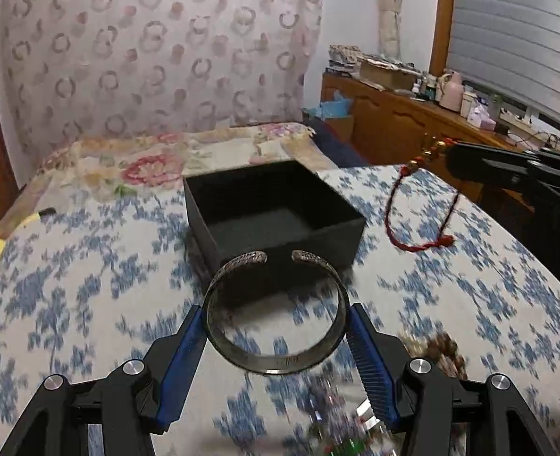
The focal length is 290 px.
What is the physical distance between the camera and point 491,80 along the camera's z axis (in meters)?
1.256

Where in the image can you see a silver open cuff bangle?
(273, 364)

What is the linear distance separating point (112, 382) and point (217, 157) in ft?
3.724

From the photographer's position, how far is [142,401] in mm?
62

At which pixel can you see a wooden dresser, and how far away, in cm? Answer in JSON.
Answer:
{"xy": [415, 123], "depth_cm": 142.5}

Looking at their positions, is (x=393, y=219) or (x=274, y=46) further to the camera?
(x=274, y=46)

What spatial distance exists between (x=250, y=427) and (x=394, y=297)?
0.542 feet

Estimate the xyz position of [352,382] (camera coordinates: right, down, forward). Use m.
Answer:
(0.050, 0.106, 0.176)

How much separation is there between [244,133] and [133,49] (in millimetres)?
1061

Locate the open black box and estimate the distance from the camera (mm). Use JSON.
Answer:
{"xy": [278, 227], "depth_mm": 315}

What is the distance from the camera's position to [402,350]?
83mm

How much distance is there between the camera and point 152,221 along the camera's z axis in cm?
30.6

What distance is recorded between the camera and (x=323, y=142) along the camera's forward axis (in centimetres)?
131.6

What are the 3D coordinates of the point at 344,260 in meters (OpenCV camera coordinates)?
(0.057, 0.029, 0.254)

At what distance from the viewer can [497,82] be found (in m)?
1.218

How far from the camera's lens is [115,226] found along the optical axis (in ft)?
0.963

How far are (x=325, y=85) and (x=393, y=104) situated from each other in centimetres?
76.1

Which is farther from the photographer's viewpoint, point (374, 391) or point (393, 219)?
point (393, 219)

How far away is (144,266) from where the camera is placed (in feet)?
0.817

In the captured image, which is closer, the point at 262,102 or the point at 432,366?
the point at 432,366
